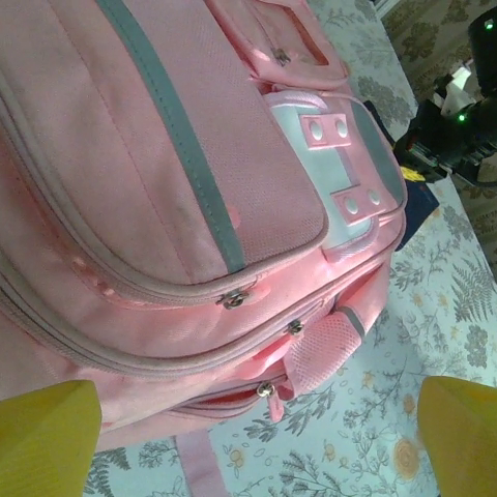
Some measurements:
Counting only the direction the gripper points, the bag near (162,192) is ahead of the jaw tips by 0.092 m.
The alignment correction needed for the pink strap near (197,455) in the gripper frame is 0.044 m left and 0.200 m down.
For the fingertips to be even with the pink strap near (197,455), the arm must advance 0.135 m.
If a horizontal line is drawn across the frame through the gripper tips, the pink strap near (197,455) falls below it.
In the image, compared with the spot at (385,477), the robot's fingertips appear higher.
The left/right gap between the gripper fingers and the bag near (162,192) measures 0.040 m left.
